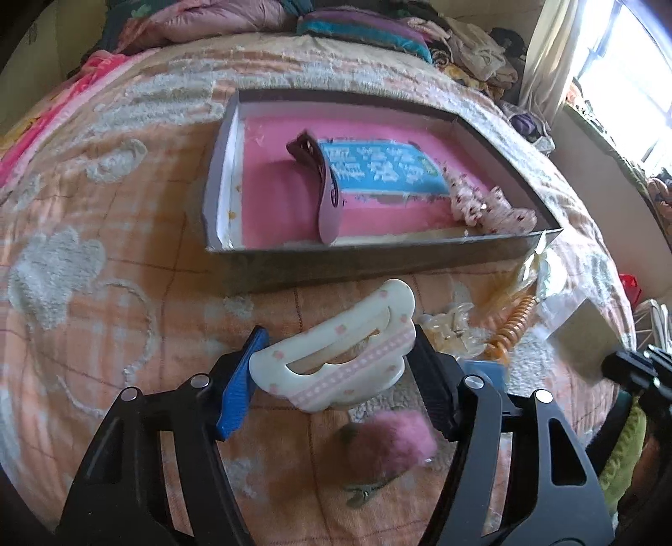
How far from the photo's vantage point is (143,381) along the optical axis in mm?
97

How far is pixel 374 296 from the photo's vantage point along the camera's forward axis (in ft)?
0.355

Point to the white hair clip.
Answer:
[336, 361]

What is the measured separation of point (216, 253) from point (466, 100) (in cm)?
70.7

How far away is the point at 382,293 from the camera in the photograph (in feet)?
0.357

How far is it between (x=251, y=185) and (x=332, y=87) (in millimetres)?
275

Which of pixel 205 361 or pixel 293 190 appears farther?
pixel 293 190

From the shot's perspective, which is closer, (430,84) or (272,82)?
(272,82)

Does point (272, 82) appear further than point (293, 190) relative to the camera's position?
Yes

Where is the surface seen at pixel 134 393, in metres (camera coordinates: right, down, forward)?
(-0.068, 0.043, 0.060)

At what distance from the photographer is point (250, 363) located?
0.295 ft

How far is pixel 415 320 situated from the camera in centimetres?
14.7

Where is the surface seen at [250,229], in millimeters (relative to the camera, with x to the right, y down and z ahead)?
(-56, -25, 161)

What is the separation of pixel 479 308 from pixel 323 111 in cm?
25.9

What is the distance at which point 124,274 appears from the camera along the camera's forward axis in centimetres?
12.3

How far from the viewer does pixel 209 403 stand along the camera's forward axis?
0.067m

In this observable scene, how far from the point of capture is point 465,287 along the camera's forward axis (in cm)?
16.9

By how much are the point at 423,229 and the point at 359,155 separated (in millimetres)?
94
